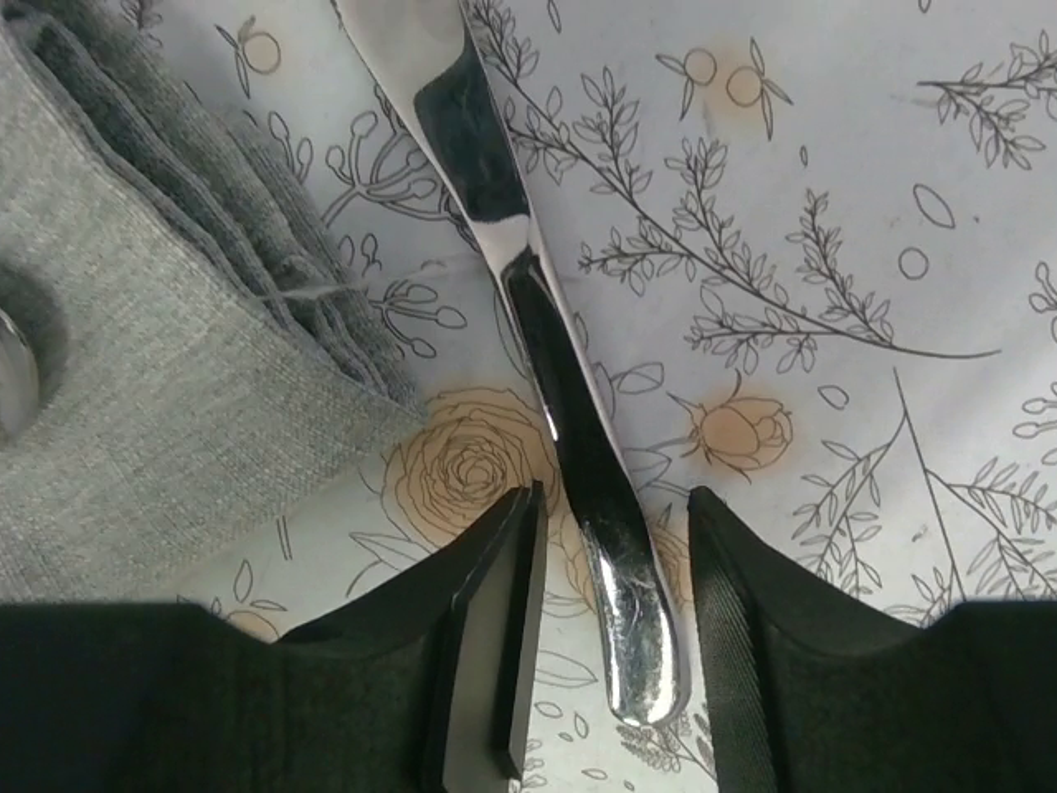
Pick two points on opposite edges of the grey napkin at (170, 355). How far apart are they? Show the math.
Actual size ≈ 9.7 cm
Edges: (170, 78), (170, 580)
Size in pixels = 580 − 78 = 502 px
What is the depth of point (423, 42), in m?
0.123
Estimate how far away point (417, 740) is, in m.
0.061
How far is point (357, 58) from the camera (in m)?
0.128
